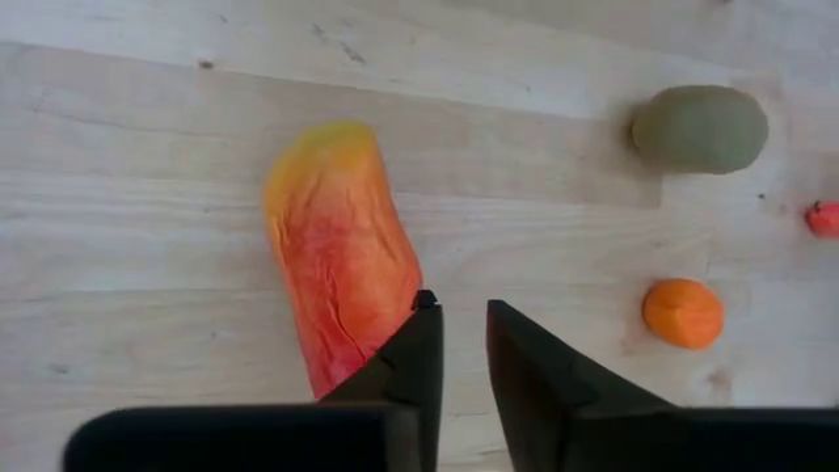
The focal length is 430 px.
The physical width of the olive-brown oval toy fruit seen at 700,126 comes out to 4.6 centimetres.
